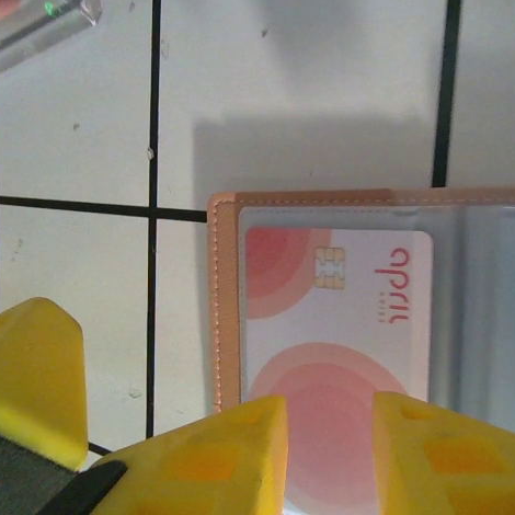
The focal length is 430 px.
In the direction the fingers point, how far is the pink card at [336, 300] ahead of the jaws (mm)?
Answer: Approximately 34 mm.
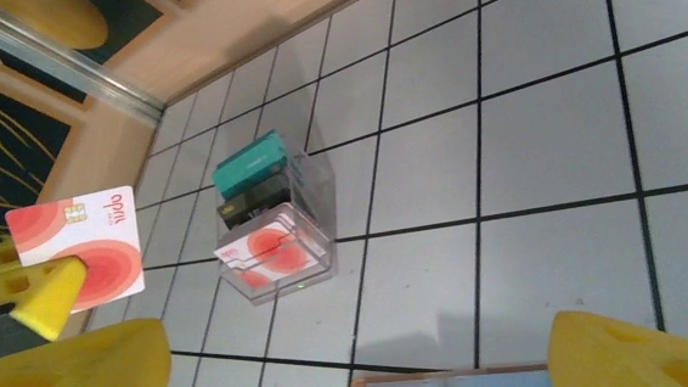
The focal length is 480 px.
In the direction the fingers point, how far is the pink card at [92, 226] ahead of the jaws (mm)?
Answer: Approximately 137 mm.
